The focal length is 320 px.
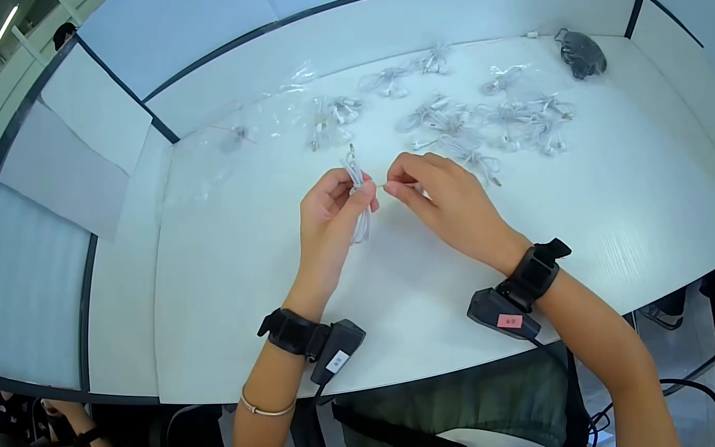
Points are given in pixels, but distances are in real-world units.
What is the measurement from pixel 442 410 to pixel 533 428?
12.9 centimetres

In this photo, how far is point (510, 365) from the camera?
0.39m

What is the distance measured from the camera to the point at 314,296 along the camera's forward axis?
276mm

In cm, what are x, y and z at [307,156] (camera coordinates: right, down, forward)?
(-7.1, -9.4, 44.0)

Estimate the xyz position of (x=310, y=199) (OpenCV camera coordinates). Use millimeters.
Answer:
(-42, -22, 290)

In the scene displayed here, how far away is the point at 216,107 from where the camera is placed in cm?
53.5

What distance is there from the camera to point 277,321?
27.1cm

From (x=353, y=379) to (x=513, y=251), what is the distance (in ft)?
0.67

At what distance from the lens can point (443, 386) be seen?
382 millimetres

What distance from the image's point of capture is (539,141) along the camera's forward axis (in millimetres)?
354

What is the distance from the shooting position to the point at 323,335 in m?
0.29

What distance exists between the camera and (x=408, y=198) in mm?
293

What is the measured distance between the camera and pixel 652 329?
23.62 inches

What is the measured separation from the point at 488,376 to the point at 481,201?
0.883ft

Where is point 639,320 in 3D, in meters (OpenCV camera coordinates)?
(0.818, 0.266, 0.632)

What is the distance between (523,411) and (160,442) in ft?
2.07
